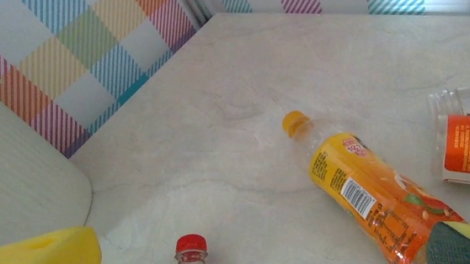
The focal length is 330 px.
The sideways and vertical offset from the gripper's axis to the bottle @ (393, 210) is 9.9 cm right and 9.9 cm down.
